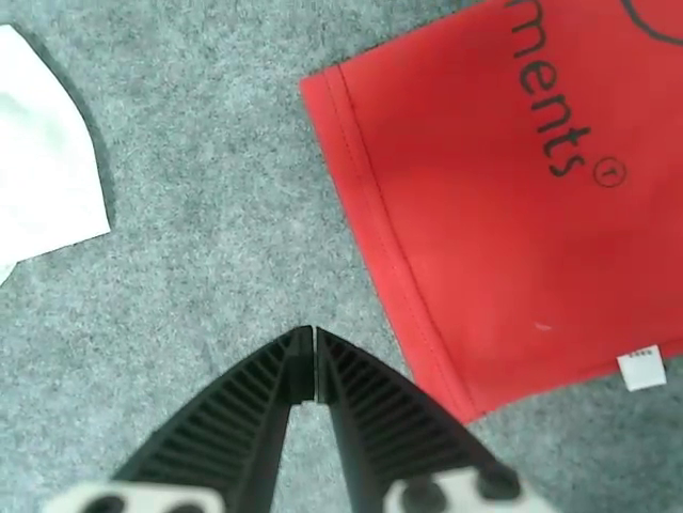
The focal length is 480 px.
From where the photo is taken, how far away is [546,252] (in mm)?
184

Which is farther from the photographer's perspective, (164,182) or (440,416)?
(164,182)

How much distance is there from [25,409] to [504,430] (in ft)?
0.73

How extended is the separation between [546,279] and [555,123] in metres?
0.06

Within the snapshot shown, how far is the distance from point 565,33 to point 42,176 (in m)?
0.21

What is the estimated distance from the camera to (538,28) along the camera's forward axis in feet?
0.57

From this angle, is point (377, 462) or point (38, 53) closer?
point (377, 462)

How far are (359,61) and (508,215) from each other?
0.08m

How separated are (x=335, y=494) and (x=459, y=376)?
8.0 cm

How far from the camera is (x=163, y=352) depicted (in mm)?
219

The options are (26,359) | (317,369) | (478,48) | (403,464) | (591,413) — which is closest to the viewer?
(403,464)

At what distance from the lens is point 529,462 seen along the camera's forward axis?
0.671 feet

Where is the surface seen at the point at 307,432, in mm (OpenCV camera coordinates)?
(-15, 78, 215)

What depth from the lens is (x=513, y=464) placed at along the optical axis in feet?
0.67

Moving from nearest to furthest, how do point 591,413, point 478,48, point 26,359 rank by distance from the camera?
point 478,48 → point 591,413 → point 26,359

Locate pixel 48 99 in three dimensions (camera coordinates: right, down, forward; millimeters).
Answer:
(-121, -65, 200)

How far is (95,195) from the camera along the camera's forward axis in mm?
204

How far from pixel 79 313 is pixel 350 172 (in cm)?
14.0

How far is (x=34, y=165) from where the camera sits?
0.20 metres

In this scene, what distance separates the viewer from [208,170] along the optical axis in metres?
0.20

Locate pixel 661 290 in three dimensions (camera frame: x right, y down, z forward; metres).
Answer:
(0.121, 0.012, 0.183)

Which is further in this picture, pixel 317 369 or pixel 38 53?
pixel 38 53

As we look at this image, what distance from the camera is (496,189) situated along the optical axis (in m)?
0.18
